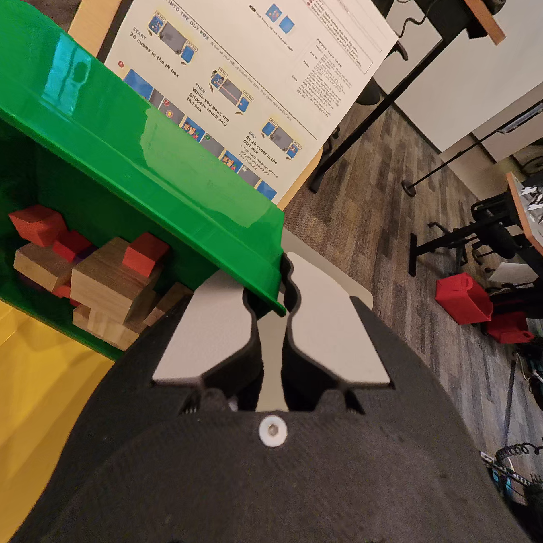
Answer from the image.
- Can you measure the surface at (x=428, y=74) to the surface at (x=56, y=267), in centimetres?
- 470 centimeters
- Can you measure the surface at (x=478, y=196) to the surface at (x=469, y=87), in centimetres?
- 199 centimeters
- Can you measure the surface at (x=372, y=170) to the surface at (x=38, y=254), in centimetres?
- 295 centimeters
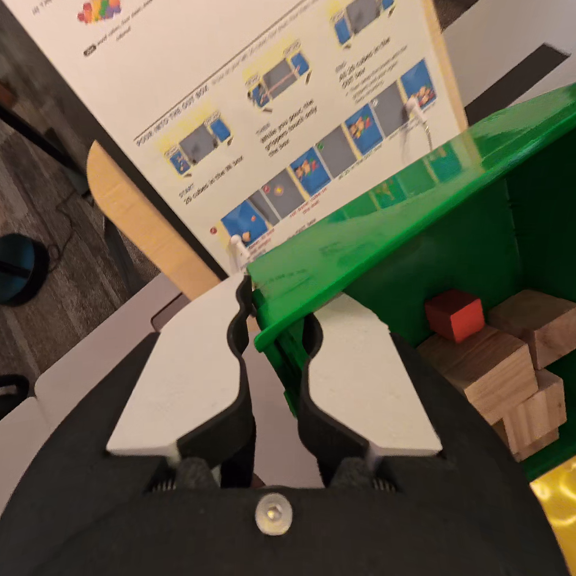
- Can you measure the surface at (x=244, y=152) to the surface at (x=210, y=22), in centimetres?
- 9 centimeters
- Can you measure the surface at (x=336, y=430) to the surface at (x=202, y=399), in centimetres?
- 3 centimeters
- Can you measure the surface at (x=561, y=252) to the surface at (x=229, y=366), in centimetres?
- 24 centimeters
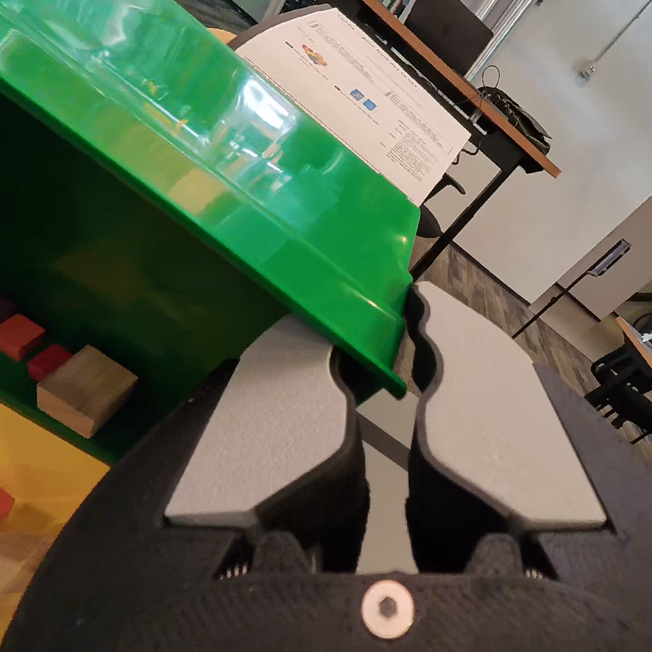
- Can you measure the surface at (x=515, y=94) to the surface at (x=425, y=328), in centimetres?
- 472 centimeters
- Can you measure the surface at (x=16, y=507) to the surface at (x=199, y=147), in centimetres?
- 39 centimeters
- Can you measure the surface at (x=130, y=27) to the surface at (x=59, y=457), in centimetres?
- 34 centimeters
